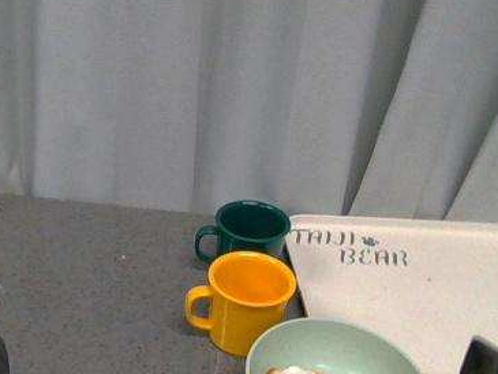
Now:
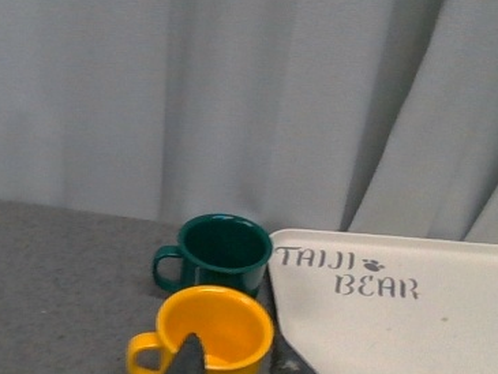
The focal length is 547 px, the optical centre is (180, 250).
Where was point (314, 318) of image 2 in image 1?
[324, 281]
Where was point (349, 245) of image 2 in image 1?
[350, 226]
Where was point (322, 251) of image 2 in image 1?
[328, 232]
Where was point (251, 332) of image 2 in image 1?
[279, 281]
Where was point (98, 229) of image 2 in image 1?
[143, 220]
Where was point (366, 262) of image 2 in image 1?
[364, 239]
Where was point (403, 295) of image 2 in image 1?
[395, 263]
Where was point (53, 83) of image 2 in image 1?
[107, 102]
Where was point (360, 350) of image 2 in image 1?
[362, 304]
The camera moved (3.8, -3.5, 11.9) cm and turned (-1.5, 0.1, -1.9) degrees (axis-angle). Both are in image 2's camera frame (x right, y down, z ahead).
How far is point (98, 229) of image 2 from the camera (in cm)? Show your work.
Same point in image 1: (143, 220)
Lens distortion: small
With the camera's turn undone = (143, 220) rotated by (1.5, -0.1, 1.9) degrees = (143, 204)
Shift in x = 143 - 98 = 45 px
Pixels from centre = 143 - 180 = -37 px
Depth = (focal length * move right - pixels from centre * move ahead) / shift = (547 * 3.8 - (-37) * 11.9) / 45 = (2078.6 - (-440.3)) / 45 = 2518.9 / 45 = 56.0 cm
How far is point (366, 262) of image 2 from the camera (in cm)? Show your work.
Same point in image 1: (364, 239)
Lens distortion: small
With the camera's turn undone = (364, 239) rotated by (1.5, -0.1, 1.9) degrees = (364, 231)
Shift in y = 231 - 262 = -31 px
Pixels from centre = 231 - 250 = -19 px
Depth = (focal length * move down - pixels from centre * move ahead) / shift = (547 * (-3.5) - (-19) * 11.9) / (-31) = (-1914.5 - (-226.1)) / (-31) = -1688.4 / (-31) = 54.5 cm
